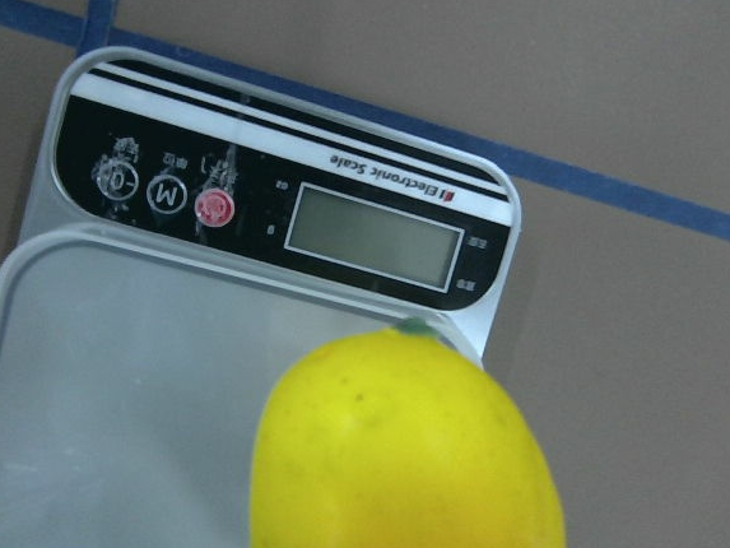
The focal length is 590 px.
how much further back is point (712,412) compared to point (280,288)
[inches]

2.5 in

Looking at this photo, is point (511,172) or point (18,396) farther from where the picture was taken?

point (511,172)

